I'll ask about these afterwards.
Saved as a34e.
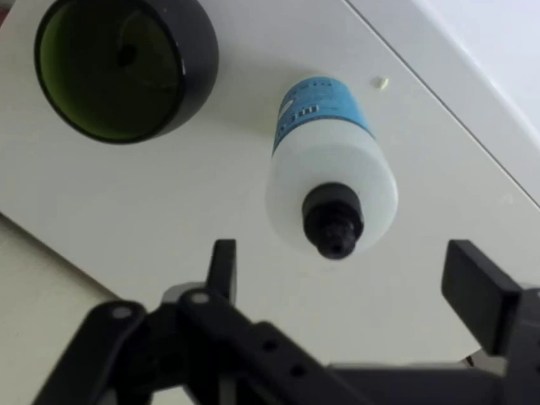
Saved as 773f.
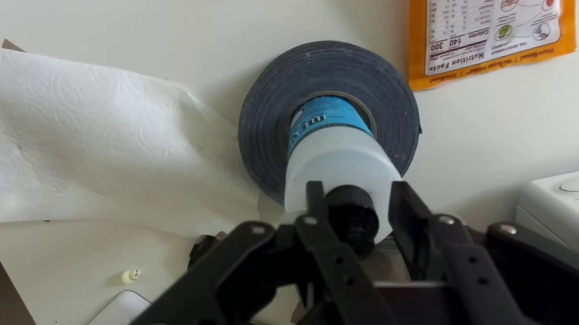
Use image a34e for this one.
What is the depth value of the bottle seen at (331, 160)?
21.7 cm
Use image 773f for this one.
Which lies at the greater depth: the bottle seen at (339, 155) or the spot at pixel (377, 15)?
the spot at pixel (377, 15)
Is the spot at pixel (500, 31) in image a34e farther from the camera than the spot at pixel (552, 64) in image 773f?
yes
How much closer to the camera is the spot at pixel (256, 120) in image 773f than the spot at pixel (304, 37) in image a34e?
5.5 cm
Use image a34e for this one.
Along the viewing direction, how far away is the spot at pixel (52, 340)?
39.6 cm
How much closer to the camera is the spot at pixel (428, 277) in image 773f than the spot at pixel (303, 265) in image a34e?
32.9 cm
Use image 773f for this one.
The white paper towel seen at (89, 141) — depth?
33.7 cm
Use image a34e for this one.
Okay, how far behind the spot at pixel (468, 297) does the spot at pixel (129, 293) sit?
32.2 cm
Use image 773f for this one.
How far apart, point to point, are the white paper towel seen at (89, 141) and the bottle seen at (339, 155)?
27.1 cm
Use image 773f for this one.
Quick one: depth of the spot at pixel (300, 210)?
17.6 cm
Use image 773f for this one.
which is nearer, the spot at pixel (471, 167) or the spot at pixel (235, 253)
the spot at pixel (235, 253)
